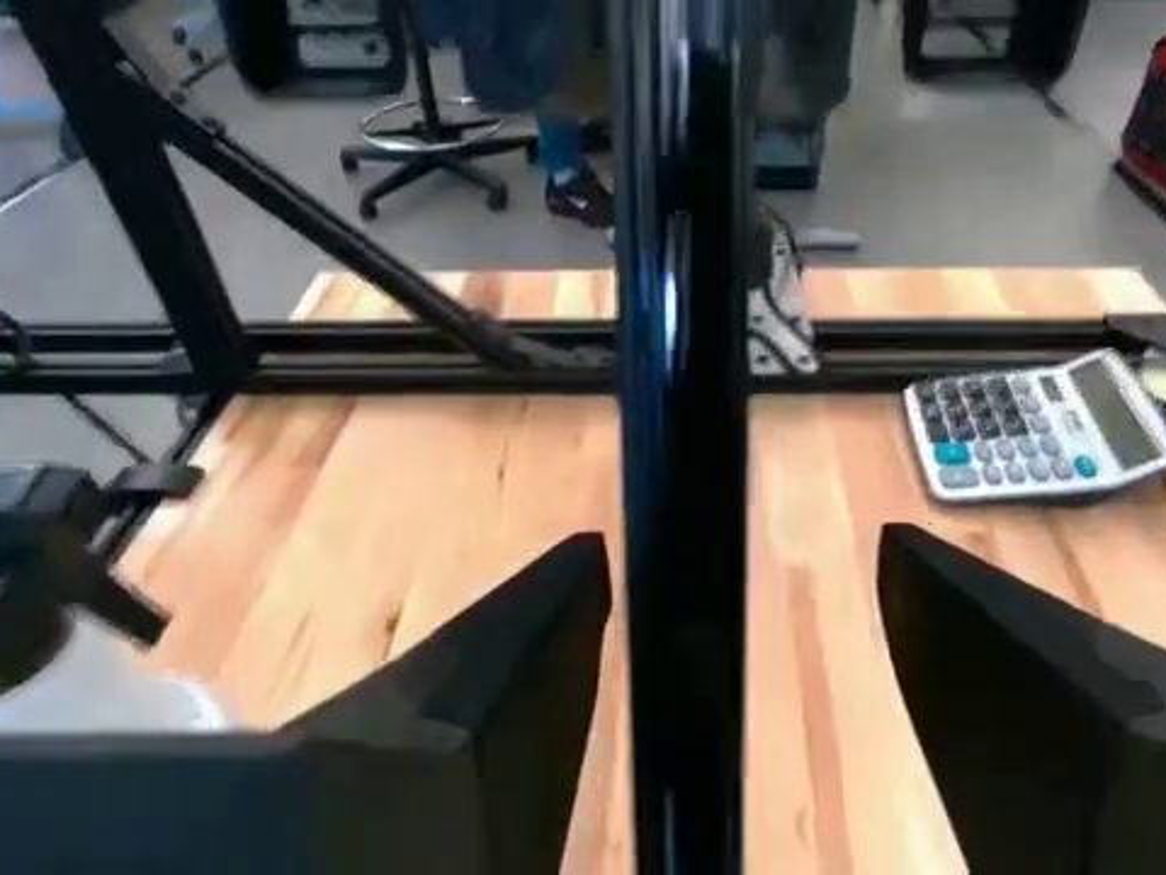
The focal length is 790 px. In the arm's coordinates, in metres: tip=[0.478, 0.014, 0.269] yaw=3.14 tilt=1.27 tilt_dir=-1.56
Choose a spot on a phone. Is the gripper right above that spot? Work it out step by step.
Phone: at (681, 365)
Going straight down, the gripper lands at: (746, 574)
Offset right in the picture ≈ -0.008 m
Offset up in the picture ≈ -0.007 m (as if seen from straight overhead; perspective puts the point's pixel above the landing spot)
Picture right, in the arm's axes = (cos(yaw), sin(yaw)) = (cos(3.14), sin(3.14)) = (-1.000, 0.002)
Picture up, in the arm's axes = (-sin(yaw), cos(yaw)) = (-0.002, -1.000)
Move = offset right × picture right + offset up × picture up = -0.008 × (-1.000, 0.002) + (-0.007) × (-0.002, -1.000) = (0.008, 0.007) m
Goal = tip + move = (0.478, 0.014) + (0.008, 0.007) = (0.486, 0.021) m
Length of the move = √(0.008² + 0.007²) = 0.011 m
Lined up (within 0.02 m)? 0.011 < 0.02, so yes
